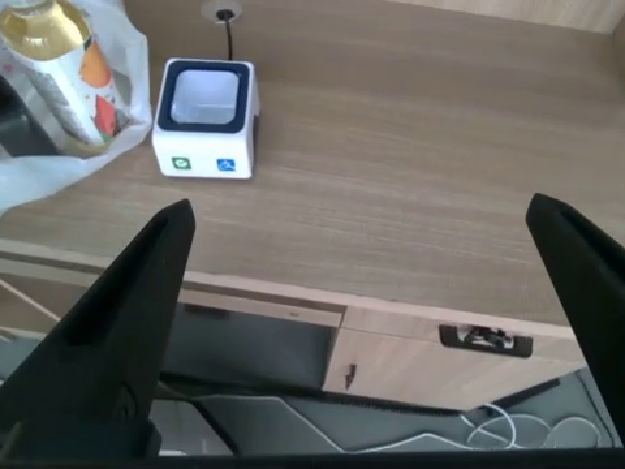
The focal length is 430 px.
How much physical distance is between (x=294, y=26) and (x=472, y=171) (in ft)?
1.017

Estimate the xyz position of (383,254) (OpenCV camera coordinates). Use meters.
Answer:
(0.073, 0.021, 0.430)

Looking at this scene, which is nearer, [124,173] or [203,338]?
[124,173]

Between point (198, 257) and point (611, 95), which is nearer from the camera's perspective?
point (198, 257)

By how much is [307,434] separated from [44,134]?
89.7 cm

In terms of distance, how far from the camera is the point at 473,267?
0.434 m

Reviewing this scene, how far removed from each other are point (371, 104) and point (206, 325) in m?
0.767

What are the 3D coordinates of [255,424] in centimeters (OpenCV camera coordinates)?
(-13.7, 46.5, 104.5)

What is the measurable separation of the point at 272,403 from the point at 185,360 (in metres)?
0.242

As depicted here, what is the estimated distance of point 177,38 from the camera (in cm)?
55.4

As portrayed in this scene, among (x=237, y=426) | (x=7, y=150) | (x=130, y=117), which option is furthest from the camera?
(x=237, y=426)

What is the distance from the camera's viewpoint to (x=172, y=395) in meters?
1.012

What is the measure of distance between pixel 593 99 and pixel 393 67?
276 millimetres

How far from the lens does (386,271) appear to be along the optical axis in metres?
0.422

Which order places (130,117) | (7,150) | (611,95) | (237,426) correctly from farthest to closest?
(237,426), (611,95), (130,117), (7,150)

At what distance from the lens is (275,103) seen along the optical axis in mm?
513

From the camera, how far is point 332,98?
0.523 m

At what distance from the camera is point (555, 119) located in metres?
0.537

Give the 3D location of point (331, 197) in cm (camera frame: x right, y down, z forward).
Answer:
(2.1, -4.0, 45.6)

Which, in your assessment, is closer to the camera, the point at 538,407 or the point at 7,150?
the point at 7,150

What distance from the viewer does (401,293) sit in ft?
1.358

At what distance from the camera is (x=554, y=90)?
1.838ft

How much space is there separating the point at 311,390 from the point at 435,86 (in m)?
0.777
